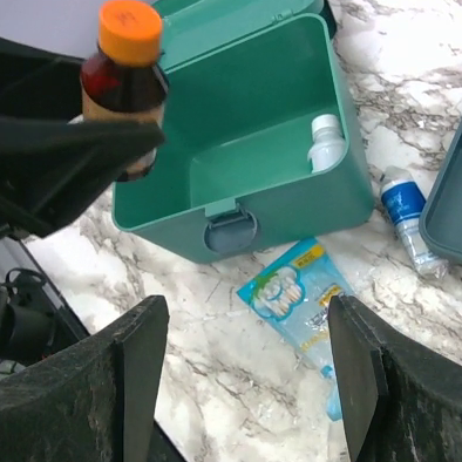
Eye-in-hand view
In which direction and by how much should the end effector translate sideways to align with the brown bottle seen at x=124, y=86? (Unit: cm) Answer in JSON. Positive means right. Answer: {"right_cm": -6}
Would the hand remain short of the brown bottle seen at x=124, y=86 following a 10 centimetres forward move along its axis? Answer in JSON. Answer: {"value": true}
